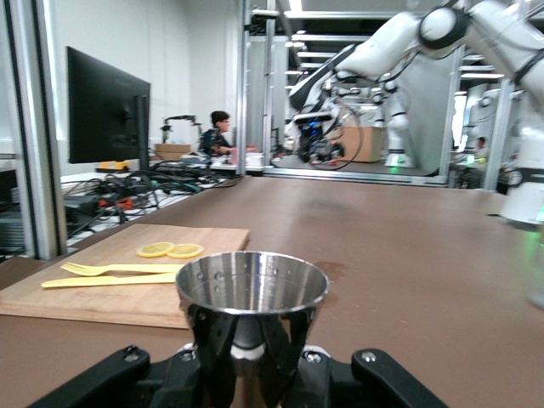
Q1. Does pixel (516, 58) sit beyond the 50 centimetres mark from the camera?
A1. yes

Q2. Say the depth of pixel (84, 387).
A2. 9.1 centimetres

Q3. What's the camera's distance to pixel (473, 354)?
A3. 32.5 centimetres

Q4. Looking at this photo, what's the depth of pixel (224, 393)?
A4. 9.3 centimetres

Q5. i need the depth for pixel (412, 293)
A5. 45.1 centimetres

